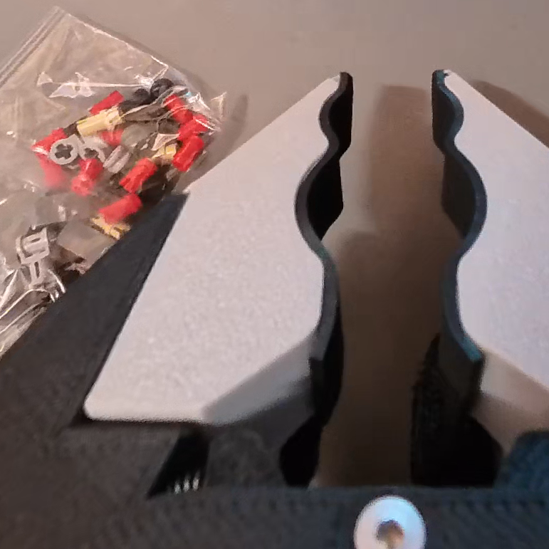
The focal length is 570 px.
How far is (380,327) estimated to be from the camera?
0.159 metres

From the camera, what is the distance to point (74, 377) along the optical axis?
7.7 centimetres

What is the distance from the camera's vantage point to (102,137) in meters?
0.174

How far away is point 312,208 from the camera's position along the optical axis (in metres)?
0.099

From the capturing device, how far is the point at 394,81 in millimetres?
166
